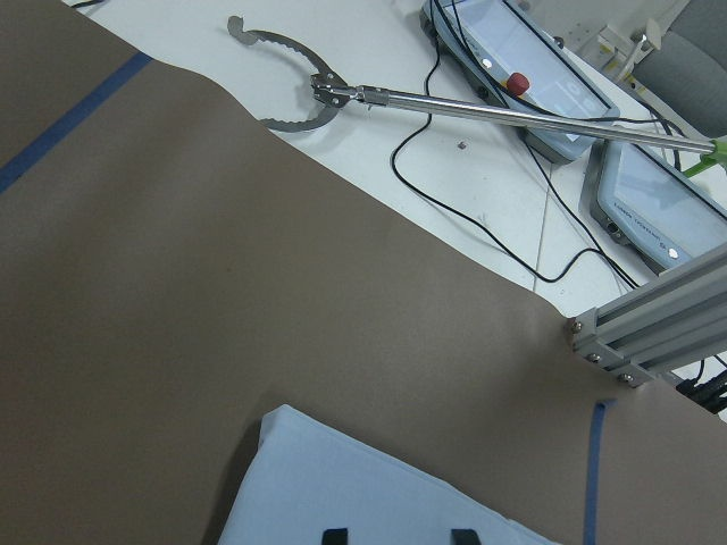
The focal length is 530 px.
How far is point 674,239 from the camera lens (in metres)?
0.73

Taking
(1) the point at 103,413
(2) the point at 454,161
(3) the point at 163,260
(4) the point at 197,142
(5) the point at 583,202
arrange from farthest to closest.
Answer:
(5) the point at 583,202 → (2) the point at 454,161 → (4) the point at 197,142 → (3) the point at 163,260 → (1) the point at 103,413

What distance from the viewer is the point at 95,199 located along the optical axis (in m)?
0.29

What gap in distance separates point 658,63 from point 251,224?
1.95 metres

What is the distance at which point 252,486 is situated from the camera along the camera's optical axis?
25.5 centimetres

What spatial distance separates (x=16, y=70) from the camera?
30.2 centimetres

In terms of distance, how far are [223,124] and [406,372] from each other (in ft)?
0.66

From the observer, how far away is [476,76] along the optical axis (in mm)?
697

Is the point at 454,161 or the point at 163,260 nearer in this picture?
the point at 163,260

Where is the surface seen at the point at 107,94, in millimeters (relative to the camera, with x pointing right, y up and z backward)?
(-157, 110, -322)

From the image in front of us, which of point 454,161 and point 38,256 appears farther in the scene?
point 454,161

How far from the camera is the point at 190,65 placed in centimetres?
50.7

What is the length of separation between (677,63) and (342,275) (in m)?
1.92

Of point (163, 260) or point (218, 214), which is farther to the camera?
point (218, 214)

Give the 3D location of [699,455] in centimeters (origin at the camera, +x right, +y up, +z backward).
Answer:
(26.7, -14.4, -41.8)

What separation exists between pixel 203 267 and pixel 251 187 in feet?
0.22

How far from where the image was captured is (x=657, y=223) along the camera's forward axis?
73.1 centimetres

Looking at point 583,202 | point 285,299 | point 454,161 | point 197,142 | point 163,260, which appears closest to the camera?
point 163,260

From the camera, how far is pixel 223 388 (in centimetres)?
27.2

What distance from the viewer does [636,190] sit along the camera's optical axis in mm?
747

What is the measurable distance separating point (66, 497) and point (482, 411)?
9.21 inches

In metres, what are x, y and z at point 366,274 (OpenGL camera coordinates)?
(0.002, 0.001, -0.349)
